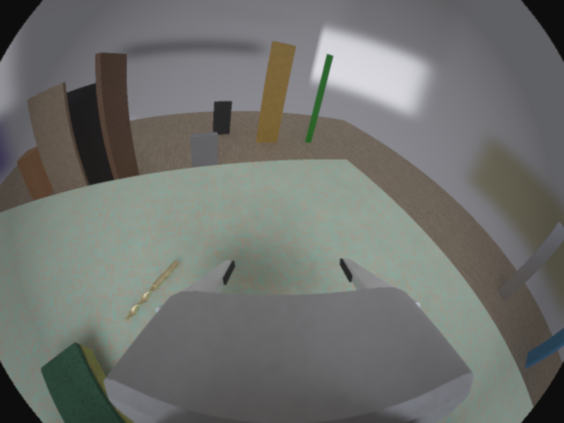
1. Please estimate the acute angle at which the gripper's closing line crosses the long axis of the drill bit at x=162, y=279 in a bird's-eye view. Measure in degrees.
67°
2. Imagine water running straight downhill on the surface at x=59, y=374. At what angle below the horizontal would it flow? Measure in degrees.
0°
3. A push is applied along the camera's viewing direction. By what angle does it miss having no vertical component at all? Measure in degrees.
40°
